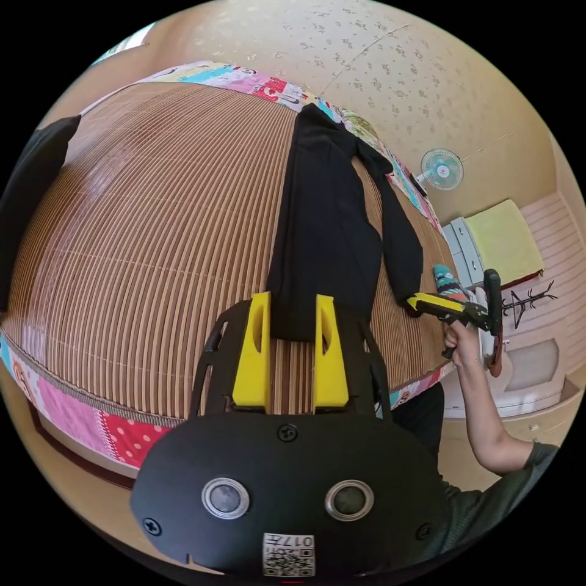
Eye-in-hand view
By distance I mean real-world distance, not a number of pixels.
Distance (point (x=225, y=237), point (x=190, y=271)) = 0.070 meters
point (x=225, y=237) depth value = 0.221 meters
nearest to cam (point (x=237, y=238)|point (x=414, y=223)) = Point (x=237, y=238)
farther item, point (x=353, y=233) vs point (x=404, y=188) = Point (x=404, y=188)
